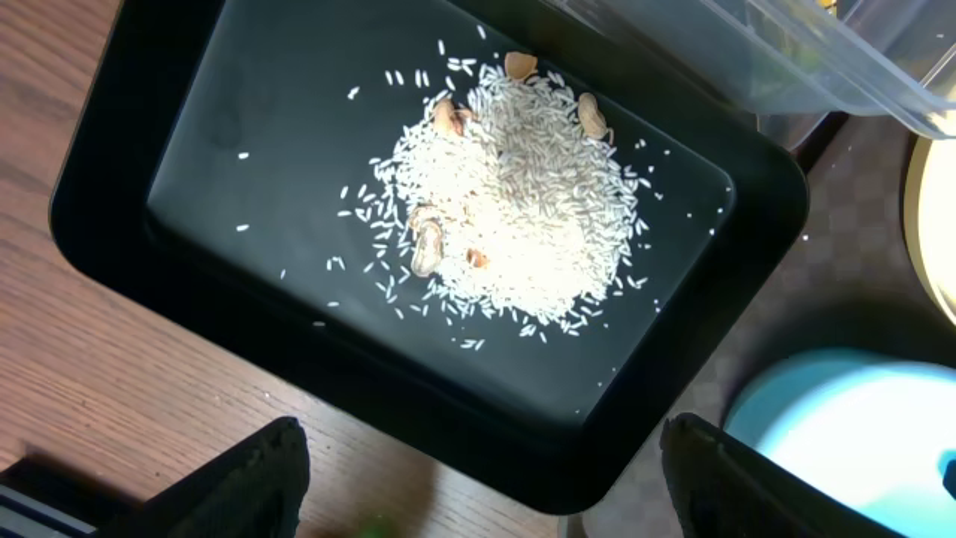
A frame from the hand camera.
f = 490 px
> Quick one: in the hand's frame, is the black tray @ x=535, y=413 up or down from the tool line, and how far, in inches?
Move the gripper 4.2 in down.
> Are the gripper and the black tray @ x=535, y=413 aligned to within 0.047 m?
No
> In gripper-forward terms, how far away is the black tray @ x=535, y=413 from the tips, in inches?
I'd say 4.9 in.
